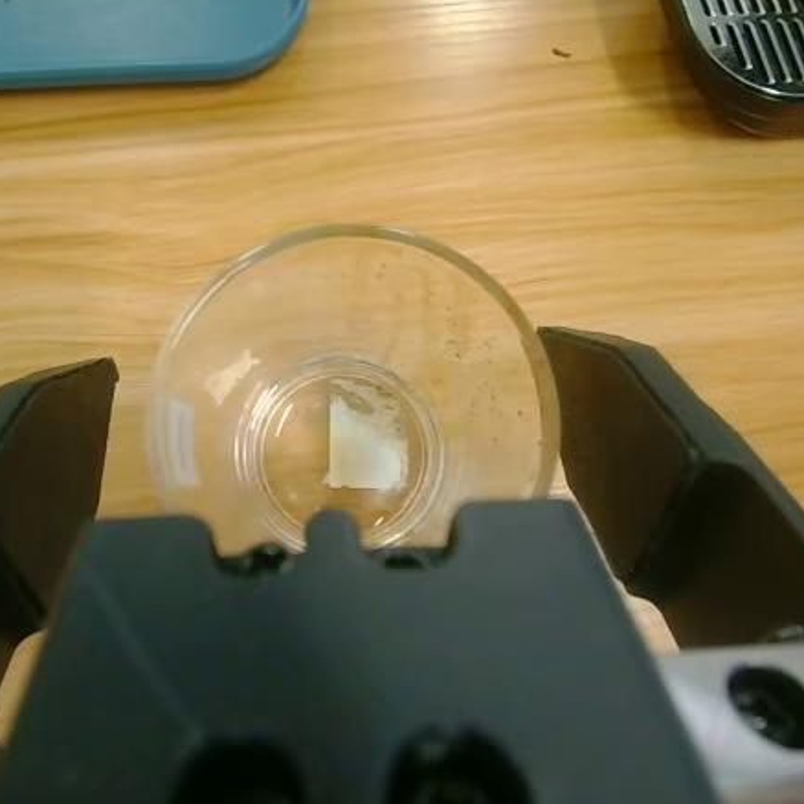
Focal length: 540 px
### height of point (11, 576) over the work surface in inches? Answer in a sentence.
Measured up from the work surface, point (11, 576) is at 3.7 inches.

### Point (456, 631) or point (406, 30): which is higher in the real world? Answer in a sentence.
Of point (456, 631) and point (406, 30), point (456, 631) is higher.

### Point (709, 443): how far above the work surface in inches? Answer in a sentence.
Measured up from the work surface, point (709, 443) is at 4.1 inches.

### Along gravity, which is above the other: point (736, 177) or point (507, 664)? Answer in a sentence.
The one that's higher is point (507, 664).

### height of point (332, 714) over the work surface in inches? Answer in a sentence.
Measured up from the work surface, point (332, 714) is at 5.2 inches.

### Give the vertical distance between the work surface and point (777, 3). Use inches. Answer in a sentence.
Relative to the work surface, the height of point (777, 3) is 1.0 inches.

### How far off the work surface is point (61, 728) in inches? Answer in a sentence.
Point (61, 728) is 5.2 inches above the work surface.

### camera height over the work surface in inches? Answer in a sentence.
The lens's height over the work surface is 7.0 inches.

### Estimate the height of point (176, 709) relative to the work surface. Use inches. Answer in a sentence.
Relative to the work surface, the height of point (176, 709) is 5.2 inches.

